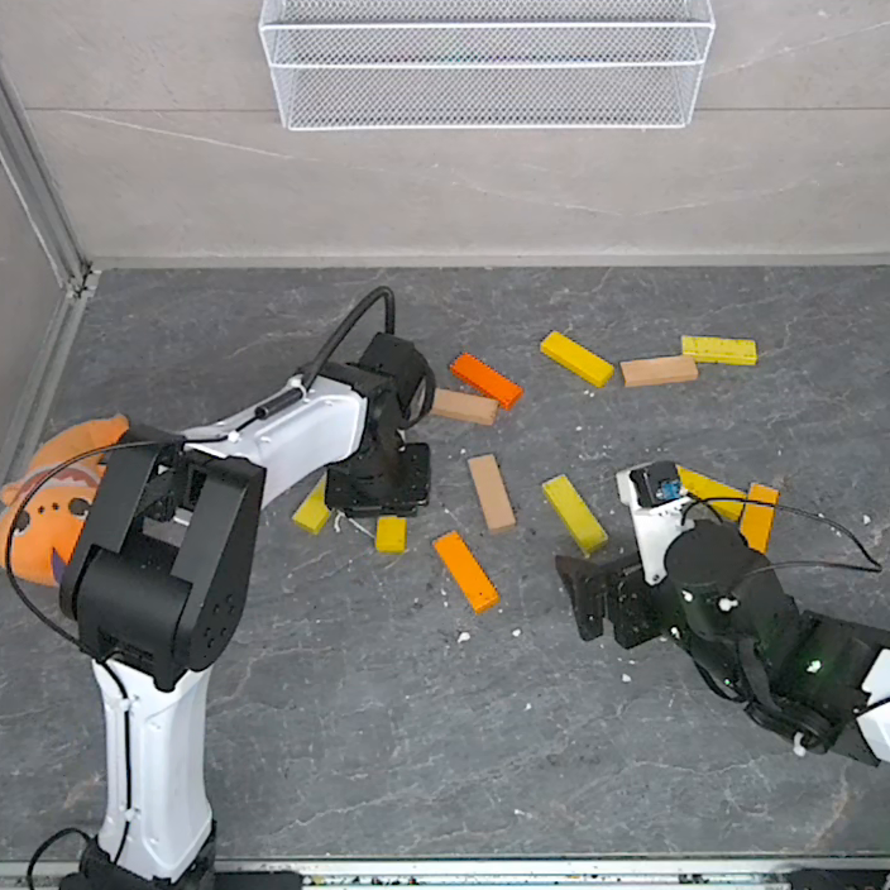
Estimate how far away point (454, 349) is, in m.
1.145
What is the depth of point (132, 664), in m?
0.559
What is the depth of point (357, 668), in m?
0.892
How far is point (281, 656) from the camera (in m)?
0.899
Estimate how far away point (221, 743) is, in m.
0.845
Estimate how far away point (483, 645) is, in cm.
90.3
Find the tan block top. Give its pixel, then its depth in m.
(670, 367), 1.120 m
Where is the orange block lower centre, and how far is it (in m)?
(473, 580), 0.937 m
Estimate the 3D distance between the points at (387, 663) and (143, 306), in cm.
58.1
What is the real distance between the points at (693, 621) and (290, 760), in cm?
41.4
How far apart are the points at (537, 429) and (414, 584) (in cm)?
23.6
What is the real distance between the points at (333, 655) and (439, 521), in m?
0.178
